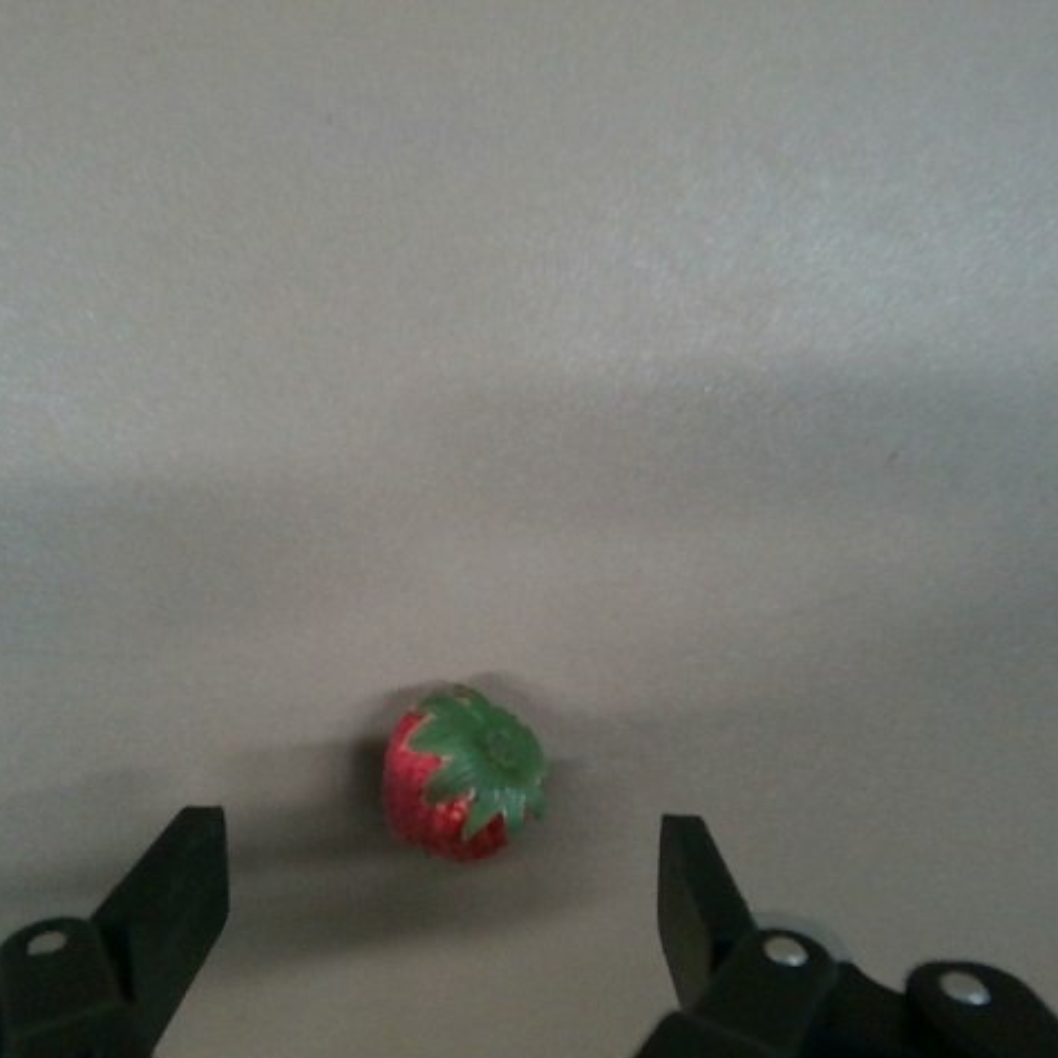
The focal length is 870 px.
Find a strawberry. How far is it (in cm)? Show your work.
Position in the image: (468, 766)
Edges: (400, 837), (516, 721)
Span in the image = √((516 - 400)² + (837 - 721)²) = 164 px
True span ≈ 3.1 cm
Distance from the camera = focal length × true span / span in the image = 870 × 3.1 / 164 = 16.4 cm
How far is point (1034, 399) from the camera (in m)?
0.184
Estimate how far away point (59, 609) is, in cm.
16.9
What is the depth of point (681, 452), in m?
0.178
